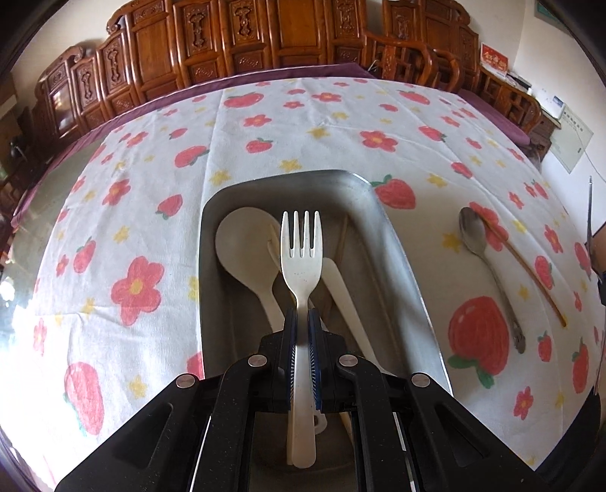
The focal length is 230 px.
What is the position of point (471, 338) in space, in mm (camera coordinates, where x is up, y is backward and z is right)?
(-68, -150, 143)

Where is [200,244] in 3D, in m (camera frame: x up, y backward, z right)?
(0.008, -0.133, -0.063)

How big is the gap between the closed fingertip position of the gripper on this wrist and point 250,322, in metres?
0.051

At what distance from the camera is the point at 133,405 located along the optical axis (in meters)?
0.124

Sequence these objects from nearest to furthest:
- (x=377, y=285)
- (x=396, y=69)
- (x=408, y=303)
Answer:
(x=408, y=303) < (x=377, y=285) < (x=396, y=69)

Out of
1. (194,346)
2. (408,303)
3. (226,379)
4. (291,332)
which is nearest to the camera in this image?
(226,379)

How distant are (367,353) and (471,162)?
1.089ft

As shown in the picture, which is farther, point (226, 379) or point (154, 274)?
point (154, 274)

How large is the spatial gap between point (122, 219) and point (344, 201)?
260mm

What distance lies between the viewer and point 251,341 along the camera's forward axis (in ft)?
0.513

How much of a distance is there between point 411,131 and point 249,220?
30.5cm

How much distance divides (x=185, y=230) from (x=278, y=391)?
0.191 metres

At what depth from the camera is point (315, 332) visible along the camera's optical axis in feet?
0.317

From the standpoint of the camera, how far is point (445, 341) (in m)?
0.152

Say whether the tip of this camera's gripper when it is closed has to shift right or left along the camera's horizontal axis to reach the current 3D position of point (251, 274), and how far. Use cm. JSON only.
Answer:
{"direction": "left", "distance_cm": 3.7}

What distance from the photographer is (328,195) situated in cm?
18.3

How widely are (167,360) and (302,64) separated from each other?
1217 mm

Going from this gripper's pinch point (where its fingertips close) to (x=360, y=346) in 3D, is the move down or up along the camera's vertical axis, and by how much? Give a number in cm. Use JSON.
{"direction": "down", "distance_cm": 2.5}

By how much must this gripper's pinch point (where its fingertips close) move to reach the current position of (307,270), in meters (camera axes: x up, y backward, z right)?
(0.027, -0.007, 0.003)

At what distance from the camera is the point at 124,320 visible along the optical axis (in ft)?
0.528

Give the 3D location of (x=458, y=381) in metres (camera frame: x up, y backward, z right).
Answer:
(-0.098, -0.134, 0.123)

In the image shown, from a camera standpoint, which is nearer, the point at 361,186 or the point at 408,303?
the point at 408,303

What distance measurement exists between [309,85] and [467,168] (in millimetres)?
357

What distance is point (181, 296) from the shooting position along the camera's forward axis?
0.174 metres

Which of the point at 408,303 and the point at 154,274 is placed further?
the point at 154,274

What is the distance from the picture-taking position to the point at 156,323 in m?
0.162

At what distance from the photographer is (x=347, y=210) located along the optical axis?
7.67 inches
